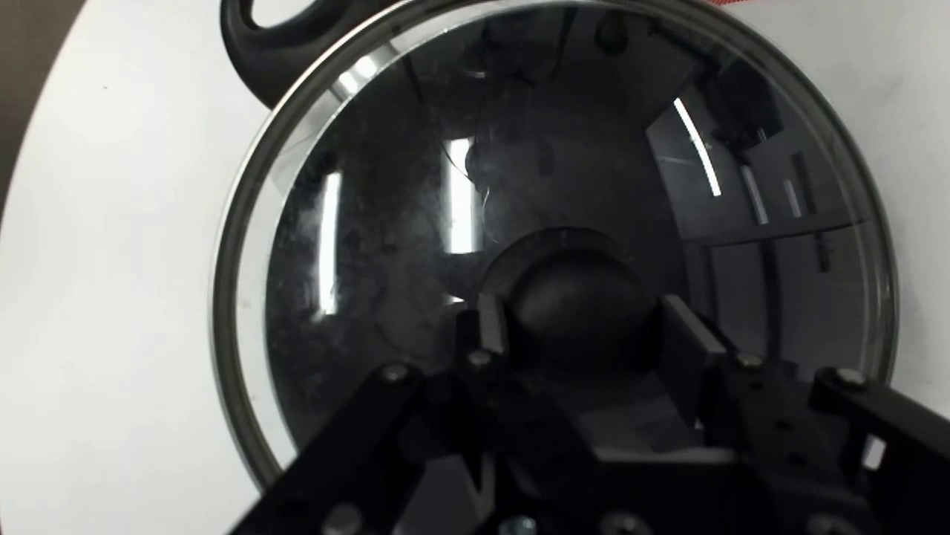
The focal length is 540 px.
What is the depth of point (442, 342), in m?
0.20
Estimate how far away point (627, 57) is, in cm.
20.6
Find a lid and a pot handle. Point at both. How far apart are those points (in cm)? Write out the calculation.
Lid: at (506, 132), depth ≈ 20.5 cm
Pot handle: at (275, 50), depth ≈ 21.6 cm
Difference in the image plane ≈ 9.8 cm
Depth difference = 21.6 - 20.5 = 1.1 cm
Straight-line distance = sqrt(difference in the image plane^2 + depth difference^2) = sqrt(9.8^2 + 1.1^2) = 9.9 cm
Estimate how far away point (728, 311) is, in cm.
21.1
